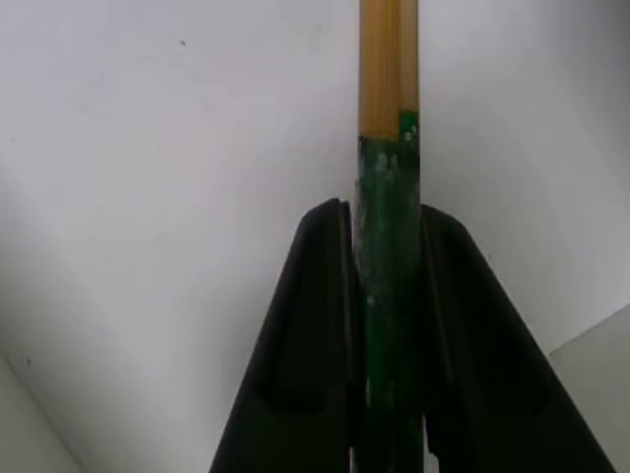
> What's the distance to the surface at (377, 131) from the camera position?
4.2 inches.
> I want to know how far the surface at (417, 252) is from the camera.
4.1 inches.
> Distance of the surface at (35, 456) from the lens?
7.3 inches.
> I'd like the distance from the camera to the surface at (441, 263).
4.0 inches.
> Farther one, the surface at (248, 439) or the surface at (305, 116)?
The surface at (305, 116).
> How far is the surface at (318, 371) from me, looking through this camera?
3.4 inches.
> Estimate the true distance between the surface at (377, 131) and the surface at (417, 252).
0.9 inches.
